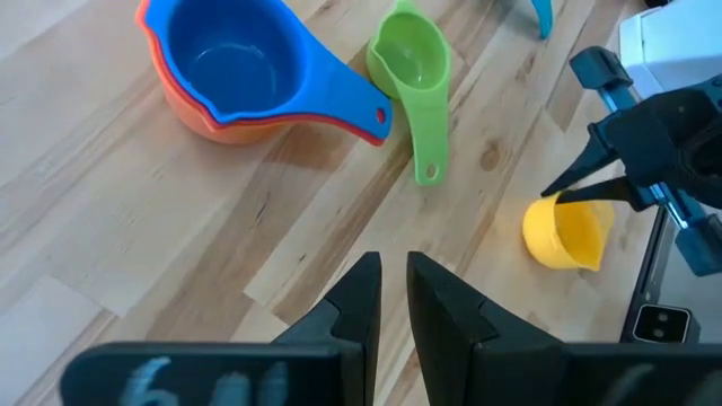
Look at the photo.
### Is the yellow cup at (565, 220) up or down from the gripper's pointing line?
It's down in the gripper's frame.

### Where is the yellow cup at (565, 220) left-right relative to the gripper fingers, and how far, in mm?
Something like 181 mm to the right.

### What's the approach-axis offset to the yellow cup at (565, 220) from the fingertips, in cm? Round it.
22 cm forward.

